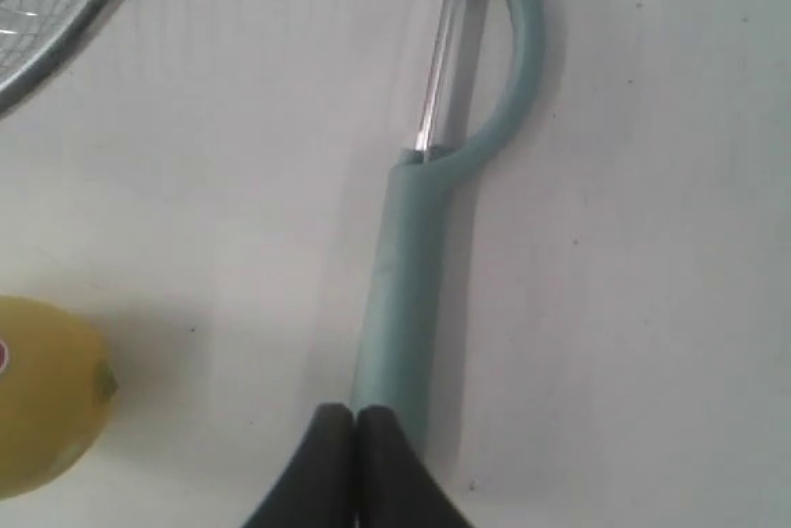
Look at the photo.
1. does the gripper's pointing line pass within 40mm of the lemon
Nope.
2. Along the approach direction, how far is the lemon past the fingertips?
About 51mm, forward only.
